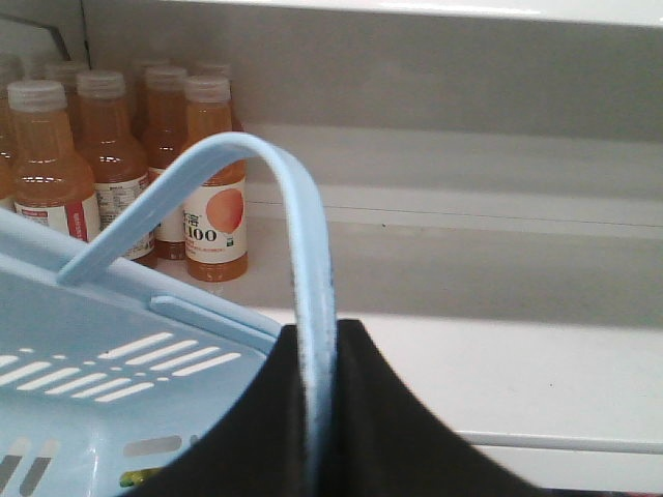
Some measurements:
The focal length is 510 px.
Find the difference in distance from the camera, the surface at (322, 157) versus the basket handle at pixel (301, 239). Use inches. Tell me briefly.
Depth difference is 21.4 inches.
